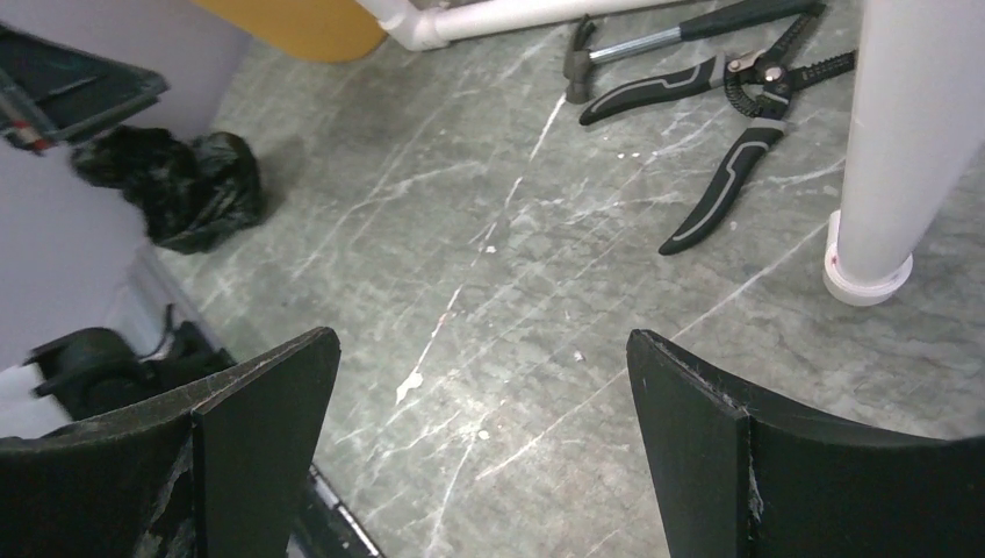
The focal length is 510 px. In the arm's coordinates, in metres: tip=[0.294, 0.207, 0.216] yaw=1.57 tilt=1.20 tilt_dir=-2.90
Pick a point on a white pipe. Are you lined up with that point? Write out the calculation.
White pipe: pixel (918, 111)
Going straight down, the gripper lands at: (668, 377)
Error right in the picture ≈ 0.106 m
Error up in the picture ≈ 0.032 m
Picture right, in the arm's axes = (cos(yaw), sin(yaw)) = (cos(1.57), sin(1.57)) = (0.001, 1.000)
Picture up, in the arm's axes = (-sin(yaw), cos(yaw)) = (-1.000, 0.001)
Move = error right · picture right + error up · picture up = 0.106 · (0.001, 1.000) + 0.032 · (-1.000, 0.001) = (-0.032, 0.106) m
New position = tip + move = (0.294, 0.207) + (-0.032, 0.106) = (0.262, 0.313) m
Distance to move = √((-0.032)² + 0.106²) = 0.111 m
Lined up (within 0.02 m)? 0.111 ≥ 0.02, so no
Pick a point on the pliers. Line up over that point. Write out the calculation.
Pliers: pixel (757, 69)
Going straight down, the gripper lands at: (668, 377)
Error right in the picture ≈ 0.076 m
Error up in the picture ≈ 0.186 m
Picture right, in the arm's axes = (cos(yaw), sin(yaw)) = (cos(1.57), sin(1.57)) = (0.001, 1.000)
Picture up, in the arm's axes = (-sin(yaw), cos(yaw)) = (-1.000, 0.001)
Move = error right · picture right + error up · picture up = 0.076 · (0.001, 1.000) + 0.186 · (-1.000, 0.001) = (-0.186, 0.076) m
New position = tip + move = (0.294, 0.207) + (-0.186, 0.076) = (0.108, 0.283) m
Distance to move = √((-0.186)² + 0.076²) = 0.201 m
Lined up before the move (within 0.02 m)? 0.201 ≥ 0.02, so no
